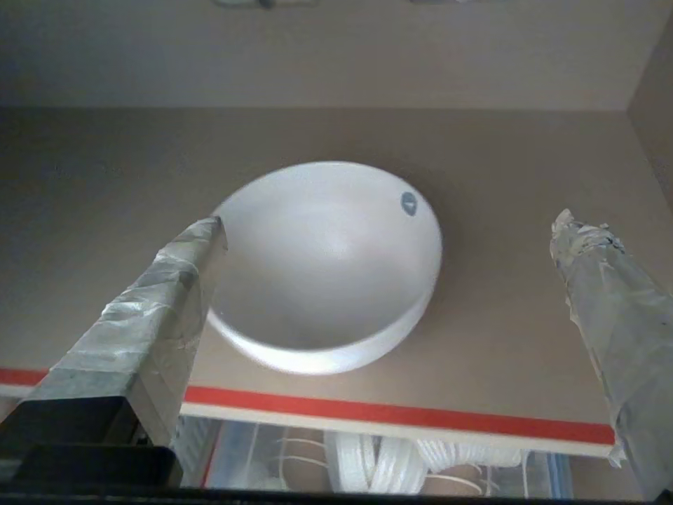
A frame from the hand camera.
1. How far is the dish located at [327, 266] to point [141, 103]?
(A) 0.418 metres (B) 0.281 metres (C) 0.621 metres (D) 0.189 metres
B
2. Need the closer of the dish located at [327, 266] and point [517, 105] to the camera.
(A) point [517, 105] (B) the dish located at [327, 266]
B
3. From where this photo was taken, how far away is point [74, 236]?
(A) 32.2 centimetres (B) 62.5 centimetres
A
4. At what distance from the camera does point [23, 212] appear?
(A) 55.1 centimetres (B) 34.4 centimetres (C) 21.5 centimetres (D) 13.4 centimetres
B
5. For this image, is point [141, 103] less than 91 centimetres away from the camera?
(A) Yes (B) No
A
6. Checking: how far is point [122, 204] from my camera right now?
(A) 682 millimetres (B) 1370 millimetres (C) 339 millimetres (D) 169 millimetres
C
